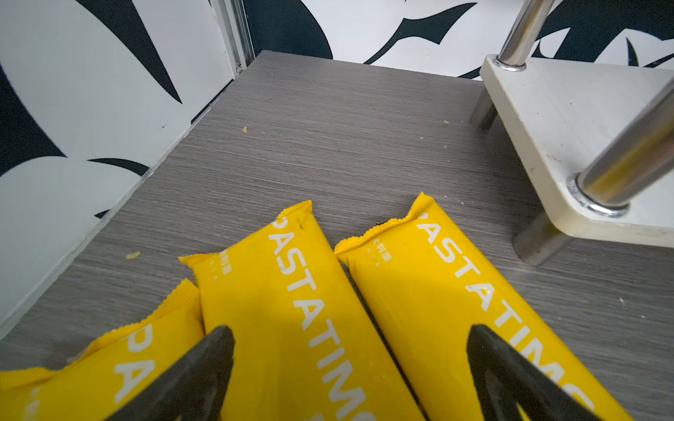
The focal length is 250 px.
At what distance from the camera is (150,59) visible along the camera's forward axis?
28.8cm

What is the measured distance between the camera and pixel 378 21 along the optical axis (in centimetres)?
35.4

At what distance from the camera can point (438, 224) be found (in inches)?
6.75

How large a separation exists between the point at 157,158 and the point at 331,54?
295 mm

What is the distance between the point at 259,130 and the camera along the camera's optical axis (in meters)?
0.274

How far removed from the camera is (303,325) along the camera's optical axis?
0.135m

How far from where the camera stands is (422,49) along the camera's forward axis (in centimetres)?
36.6

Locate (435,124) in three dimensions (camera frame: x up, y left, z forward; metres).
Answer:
(0.096, -0.117, 0.281)

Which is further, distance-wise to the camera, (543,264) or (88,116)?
(88,116)

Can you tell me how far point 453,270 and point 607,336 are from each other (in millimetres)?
109

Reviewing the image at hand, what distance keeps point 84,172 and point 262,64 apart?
0.245 metres

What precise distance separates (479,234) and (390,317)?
0.347 ft

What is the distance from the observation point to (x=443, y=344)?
13.3 centimetres

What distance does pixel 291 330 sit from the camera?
13.4cm

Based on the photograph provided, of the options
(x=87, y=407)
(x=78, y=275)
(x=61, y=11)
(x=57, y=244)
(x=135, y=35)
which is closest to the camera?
(x=87, y=407)

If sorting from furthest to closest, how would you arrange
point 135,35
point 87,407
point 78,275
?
point 135,35, point 78,275, point 87,407

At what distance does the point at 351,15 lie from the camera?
35.6cm

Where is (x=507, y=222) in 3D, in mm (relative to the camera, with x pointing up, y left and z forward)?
(-9, -144, 201)

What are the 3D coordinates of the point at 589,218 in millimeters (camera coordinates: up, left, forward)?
(-4, -137, 126)

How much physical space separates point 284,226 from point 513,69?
0.251m

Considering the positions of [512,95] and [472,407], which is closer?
[472,407]

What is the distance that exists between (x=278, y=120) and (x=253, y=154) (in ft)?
0.196

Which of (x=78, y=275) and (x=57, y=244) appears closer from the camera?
(x=78, y=275)
